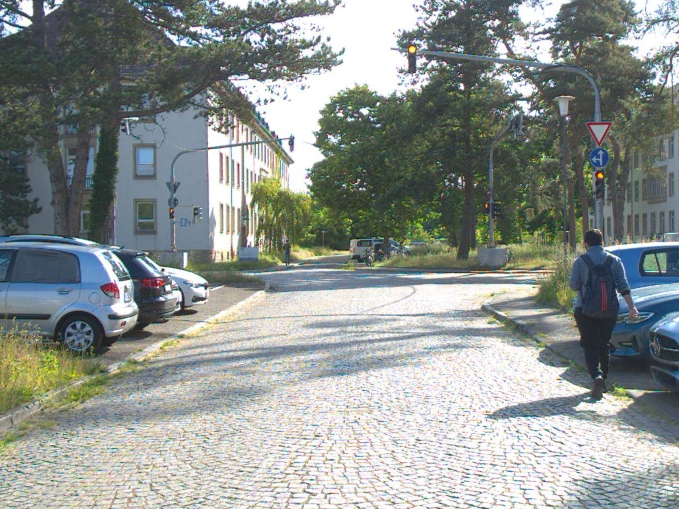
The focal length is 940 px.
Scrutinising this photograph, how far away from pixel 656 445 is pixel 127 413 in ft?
15.6

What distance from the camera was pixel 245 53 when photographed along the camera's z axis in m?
31.5

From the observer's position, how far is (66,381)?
1064 cm

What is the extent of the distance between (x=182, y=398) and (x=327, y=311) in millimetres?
11536

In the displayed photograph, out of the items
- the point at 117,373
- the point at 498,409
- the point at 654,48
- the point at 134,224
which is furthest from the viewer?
the point at 134,224

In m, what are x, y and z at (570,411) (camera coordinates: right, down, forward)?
(2.12, 1.37, 8.55)

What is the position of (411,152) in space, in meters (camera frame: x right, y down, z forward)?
(4.46, -6.01, 57.74)

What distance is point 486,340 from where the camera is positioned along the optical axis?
14848mm

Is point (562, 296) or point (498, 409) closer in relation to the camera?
point (498, 409)

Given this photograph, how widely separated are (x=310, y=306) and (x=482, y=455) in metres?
16.6

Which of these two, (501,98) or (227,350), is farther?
(501,98)

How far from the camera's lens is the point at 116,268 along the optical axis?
14473mm

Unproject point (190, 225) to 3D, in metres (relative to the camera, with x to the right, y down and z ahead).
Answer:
(-9.79, -1.85, 62.38)

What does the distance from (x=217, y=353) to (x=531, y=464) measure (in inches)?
298

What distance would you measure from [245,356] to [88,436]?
17.2 feet

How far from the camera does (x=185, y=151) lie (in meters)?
53.0

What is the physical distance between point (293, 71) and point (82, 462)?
2817cm

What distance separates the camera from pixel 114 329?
526 inches

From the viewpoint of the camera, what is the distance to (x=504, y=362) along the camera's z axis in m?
12.2

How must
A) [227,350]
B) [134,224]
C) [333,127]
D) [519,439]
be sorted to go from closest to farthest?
[519,439] → [227,350] → [134,224] → [333,127]

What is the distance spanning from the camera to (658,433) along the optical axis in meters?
7.82

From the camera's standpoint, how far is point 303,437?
7.35 metres

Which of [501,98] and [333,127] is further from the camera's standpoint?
[333,127]
